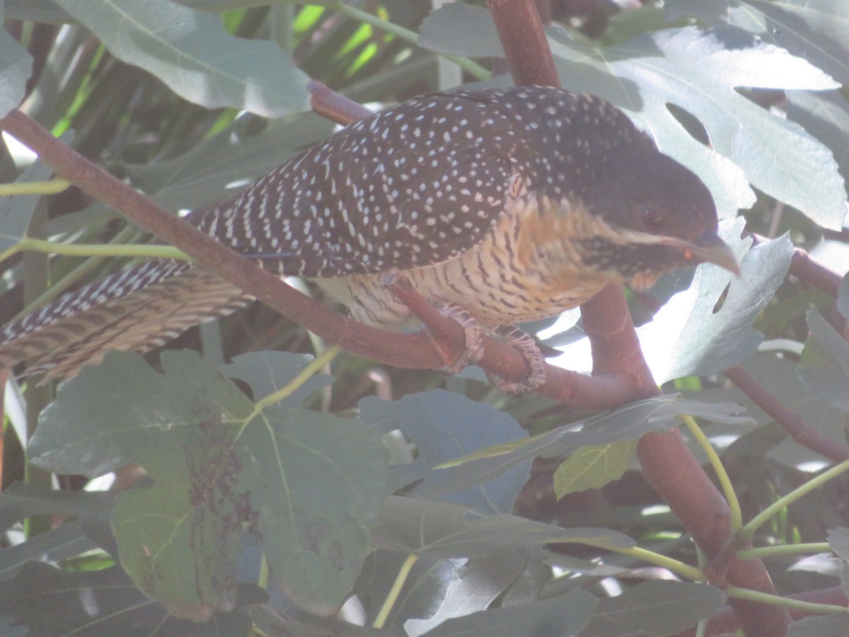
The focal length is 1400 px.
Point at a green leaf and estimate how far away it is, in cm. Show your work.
Pixel: (217, 481)
Edges: (47, 408), (370, 545)
Size in the image = √((370 - 47)² + (545 - 408)²) = 351 px
Real size ≈ 14.0 cm
Depth = focal length × real size / size in the image = 1400 × 14.0 / 351 = 55.8 cm
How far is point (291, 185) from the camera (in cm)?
79.6
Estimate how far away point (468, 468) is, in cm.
59.7
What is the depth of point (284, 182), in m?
0.80
